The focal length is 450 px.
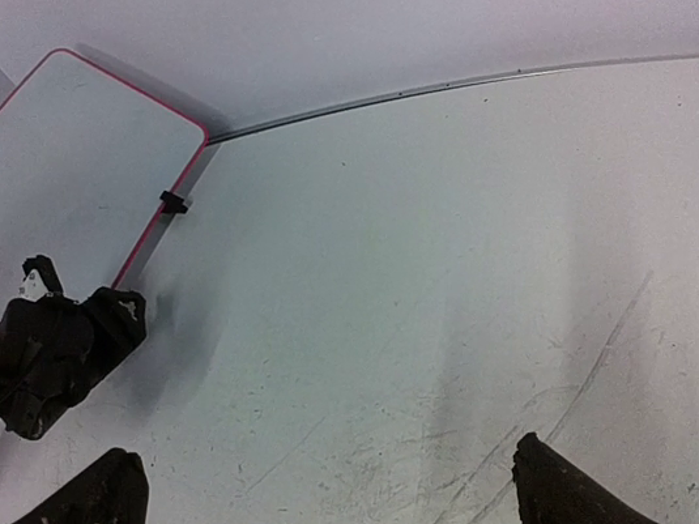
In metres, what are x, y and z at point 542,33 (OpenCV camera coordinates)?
(0.219, -0.252, 0.428)

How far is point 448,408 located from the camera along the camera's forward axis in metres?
0.292

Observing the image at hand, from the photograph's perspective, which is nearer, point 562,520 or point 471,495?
point 562,520

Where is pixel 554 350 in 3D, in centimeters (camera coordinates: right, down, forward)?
(13.9, 6.0, 28.0)

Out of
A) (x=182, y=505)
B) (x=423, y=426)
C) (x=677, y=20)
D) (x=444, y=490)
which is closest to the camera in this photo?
(x=444, y=490)

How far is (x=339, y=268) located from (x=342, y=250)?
20 mm

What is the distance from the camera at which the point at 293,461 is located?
12.43 inches

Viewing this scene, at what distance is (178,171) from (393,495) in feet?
1.645

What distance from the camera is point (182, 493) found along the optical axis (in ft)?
1.101

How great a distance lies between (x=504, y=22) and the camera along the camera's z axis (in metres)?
0.431

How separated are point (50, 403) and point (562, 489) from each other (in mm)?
358

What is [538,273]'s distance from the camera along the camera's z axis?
0.316 metres

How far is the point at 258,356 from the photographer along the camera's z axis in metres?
0.387

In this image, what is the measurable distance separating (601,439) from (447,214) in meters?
0.224

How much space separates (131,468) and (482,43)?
520 mm

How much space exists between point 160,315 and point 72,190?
21.8 cm

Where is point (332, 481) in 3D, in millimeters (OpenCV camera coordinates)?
(-11, 156, 295)

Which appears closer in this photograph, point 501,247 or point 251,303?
point 501,247

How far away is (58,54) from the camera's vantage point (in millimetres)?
544

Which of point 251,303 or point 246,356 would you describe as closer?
point 246,356

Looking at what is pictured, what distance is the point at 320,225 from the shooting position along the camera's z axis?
447 millimetres

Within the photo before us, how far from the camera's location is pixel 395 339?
0.340 meters

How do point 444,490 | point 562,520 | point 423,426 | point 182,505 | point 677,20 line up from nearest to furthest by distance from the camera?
point 562,520, point 444,490, point 423,426, point 182,505, point 677,20
